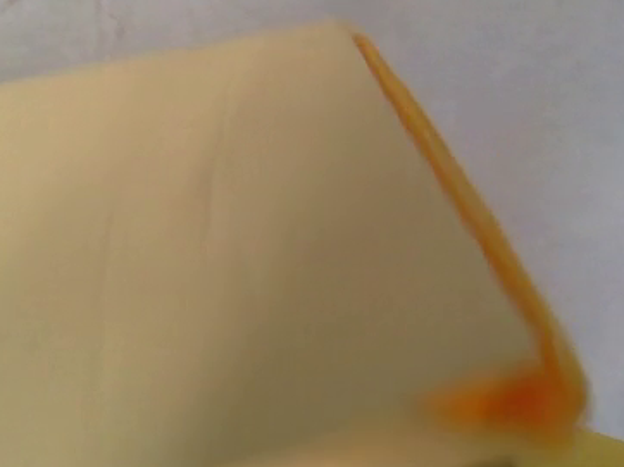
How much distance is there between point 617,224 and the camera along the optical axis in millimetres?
195

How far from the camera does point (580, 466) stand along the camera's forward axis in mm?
73

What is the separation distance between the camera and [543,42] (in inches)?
6.47

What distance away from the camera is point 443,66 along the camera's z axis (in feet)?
0.512

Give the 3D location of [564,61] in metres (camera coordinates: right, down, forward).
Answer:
(0.063, -0.043, 0.168)

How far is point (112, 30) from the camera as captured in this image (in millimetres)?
126

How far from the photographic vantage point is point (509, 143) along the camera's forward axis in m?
0.171

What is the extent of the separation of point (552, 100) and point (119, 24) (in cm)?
10.8

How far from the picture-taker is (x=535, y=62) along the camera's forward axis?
0.542ft

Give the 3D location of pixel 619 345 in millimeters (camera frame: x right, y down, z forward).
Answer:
(94, 34, 213)

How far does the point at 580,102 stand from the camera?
175 mm

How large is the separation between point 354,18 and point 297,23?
0.043 feet

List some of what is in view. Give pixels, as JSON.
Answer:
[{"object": "paper box", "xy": [90, 288]}]

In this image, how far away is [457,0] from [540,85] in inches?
1.30
